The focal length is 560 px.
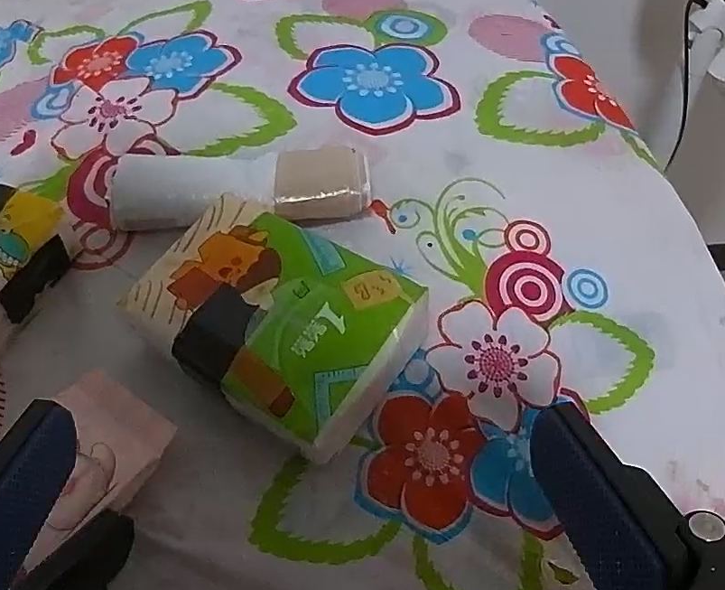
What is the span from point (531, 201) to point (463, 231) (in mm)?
33

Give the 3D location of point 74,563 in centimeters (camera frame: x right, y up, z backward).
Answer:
(-6.0, -6.0, -9.8)

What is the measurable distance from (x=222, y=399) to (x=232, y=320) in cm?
2.7

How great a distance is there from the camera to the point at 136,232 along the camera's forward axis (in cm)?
19.0

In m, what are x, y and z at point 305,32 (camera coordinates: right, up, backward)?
(-0.030, 0.146, -0.286)

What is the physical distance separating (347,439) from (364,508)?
0.02 metres

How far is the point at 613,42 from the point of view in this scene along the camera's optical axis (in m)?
0.65

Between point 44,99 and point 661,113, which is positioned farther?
point 661,113

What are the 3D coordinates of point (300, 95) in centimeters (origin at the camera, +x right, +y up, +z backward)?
(-2.8, 9.2, -24.4)

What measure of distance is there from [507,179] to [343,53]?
120mm

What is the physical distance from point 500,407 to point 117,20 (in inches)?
13.15

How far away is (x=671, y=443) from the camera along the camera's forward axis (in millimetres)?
142

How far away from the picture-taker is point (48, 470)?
0.296 feet

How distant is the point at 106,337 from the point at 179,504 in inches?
2.42

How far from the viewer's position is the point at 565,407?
10.7 centimetres

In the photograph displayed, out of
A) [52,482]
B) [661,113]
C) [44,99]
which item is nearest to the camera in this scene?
[52,482]

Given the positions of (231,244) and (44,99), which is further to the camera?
(44,99)

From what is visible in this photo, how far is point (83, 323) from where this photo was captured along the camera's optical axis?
0.17 metres

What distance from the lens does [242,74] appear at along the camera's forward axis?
0.845ft

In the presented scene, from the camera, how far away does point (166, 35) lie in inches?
11.46

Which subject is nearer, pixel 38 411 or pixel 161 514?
pixel 38 411

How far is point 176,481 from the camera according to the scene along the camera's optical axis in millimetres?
136

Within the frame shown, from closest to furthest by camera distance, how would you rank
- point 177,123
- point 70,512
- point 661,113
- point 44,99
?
1. point 70,512
2. point 177,123
3. point 44,99
4. point 661,113
